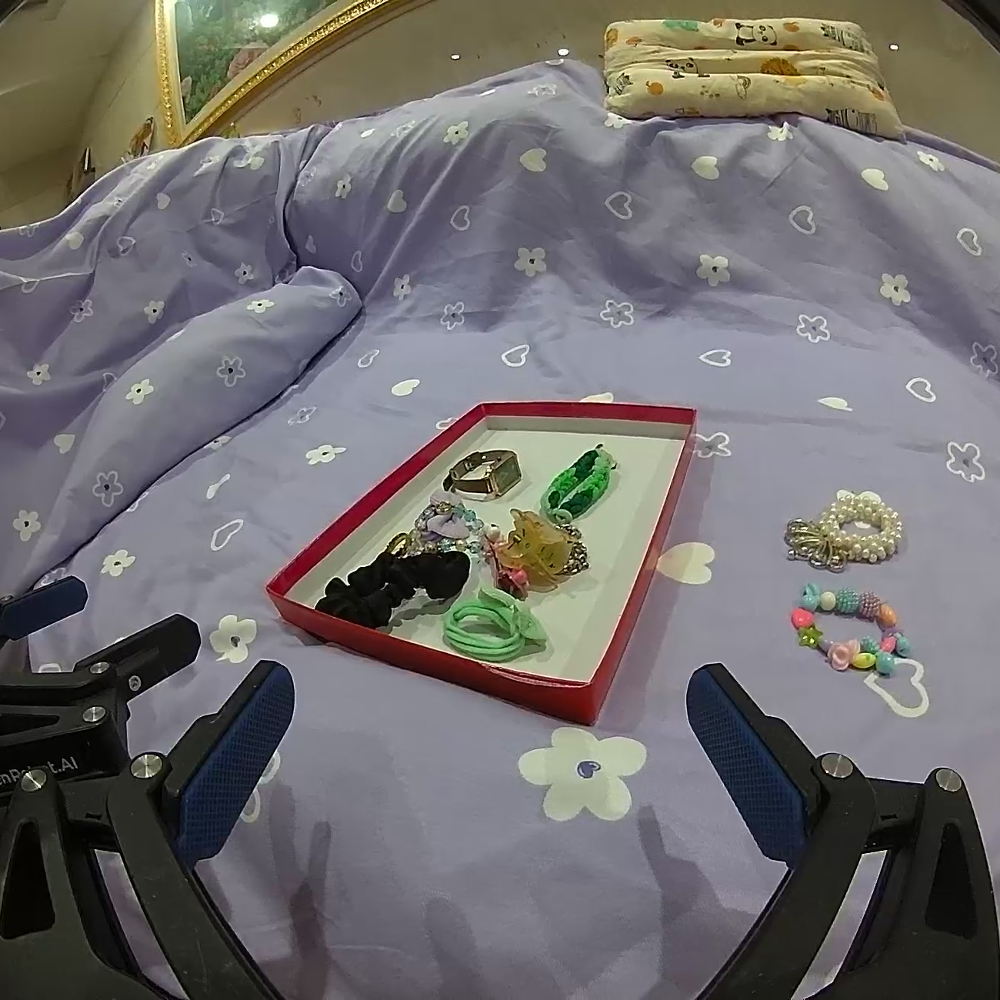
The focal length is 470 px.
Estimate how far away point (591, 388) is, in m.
0.486
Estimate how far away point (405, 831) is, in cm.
13.7
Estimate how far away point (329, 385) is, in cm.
64.6
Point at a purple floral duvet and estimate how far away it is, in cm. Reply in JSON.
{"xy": [150, 387], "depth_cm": 51.5}
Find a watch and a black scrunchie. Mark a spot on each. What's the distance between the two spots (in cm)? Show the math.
Watch: at (500, 463), depth ≈ 35.9 cm
Black scrunchie: at (376, 588), depth ≈ 27.5 cm
Difference across the image ≈ 11.4 cm
Depth difference = 35.9 - 27.5 = 8.4 cm
Distance = √(difference across the image² + depth difference²) = √(11.4² + 8.4²) = 14.2 cm
